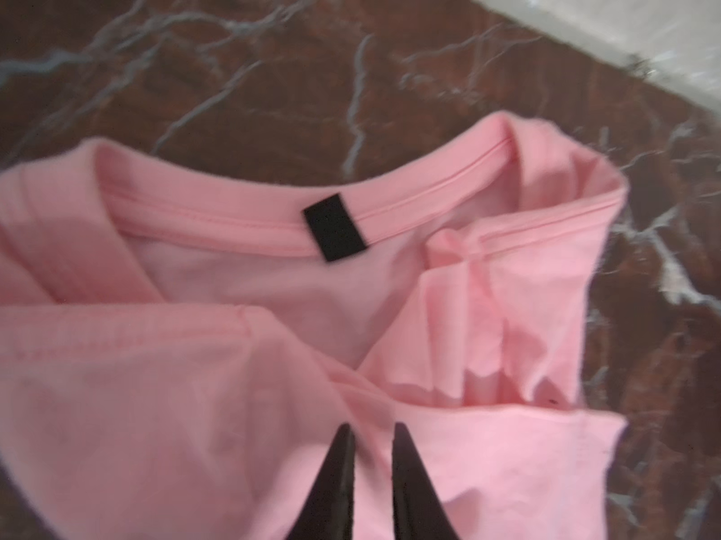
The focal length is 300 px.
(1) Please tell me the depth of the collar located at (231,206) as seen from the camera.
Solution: 10.4 centimeters
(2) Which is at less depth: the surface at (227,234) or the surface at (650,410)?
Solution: the surface at (227,234)
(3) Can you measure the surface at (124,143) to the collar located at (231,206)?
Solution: 3.5 centimeters
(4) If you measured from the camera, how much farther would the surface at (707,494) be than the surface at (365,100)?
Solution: 5.8 centimeters
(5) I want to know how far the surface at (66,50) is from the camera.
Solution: 9.4 centimeters
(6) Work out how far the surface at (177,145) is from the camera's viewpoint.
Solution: 10.1 centimeters
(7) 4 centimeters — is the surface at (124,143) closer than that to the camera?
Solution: no
